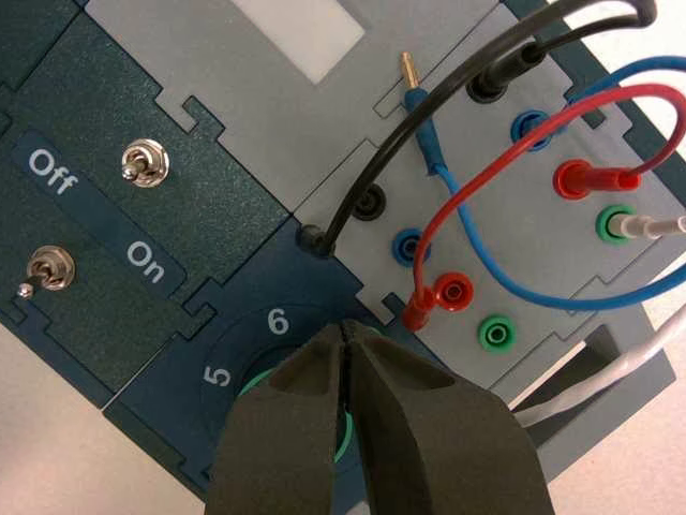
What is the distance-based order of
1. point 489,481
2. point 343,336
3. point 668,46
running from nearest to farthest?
1. point 489,481
2. point 343,336
3. point 668,46

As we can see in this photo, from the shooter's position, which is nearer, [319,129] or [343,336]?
[343,336]

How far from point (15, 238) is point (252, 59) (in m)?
0.109

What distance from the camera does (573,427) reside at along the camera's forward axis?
0.589 feet

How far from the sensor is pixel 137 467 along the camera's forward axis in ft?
0.895

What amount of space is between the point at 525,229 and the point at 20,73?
0.606 feet

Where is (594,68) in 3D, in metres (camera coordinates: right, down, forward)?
(0.084, -0.064, 0.157)

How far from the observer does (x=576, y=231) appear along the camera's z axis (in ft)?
0.544

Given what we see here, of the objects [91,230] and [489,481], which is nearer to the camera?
[489,481]

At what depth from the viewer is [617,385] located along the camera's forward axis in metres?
0.177

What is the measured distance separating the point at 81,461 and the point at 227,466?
26.6 cm

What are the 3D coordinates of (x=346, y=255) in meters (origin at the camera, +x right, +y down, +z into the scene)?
(0.001, -0.001, 0.165)

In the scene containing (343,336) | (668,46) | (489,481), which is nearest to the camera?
(489,481)

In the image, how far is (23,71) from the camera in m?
0.150

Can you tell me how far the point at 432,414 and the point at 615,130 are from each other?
0.132 meters

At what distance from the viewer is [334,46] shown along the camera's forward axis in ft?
0.501

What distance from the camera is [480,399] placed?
8.5 centimetres

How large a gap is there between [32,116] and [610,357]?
0.232 meters

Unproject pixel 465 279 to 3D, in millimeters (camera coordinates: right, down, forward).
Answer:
(43, 8, 165)

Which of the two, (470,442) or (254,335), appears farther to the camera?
(254,335)

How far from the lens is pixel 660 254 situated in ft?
0.551

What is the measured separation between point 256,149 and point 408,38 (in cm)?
6.3

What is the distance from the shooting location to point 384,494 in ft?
0.334
